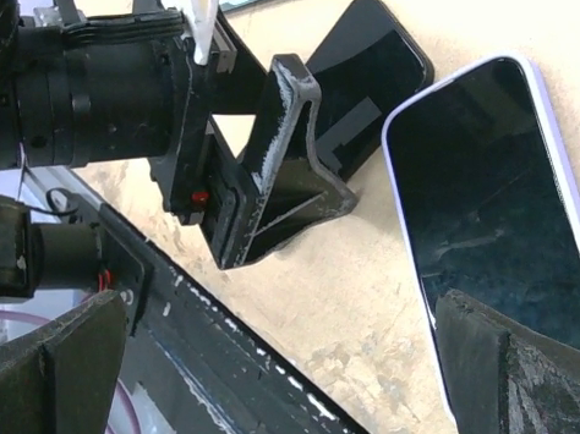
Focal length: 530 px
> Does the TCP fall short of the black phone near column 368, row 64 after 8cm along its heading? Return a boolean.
True
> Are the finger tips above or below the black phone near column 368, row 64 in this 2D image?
Below
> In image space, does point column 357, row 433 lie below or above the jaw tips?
Below
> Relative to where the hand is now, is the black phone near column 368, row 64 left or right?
Right
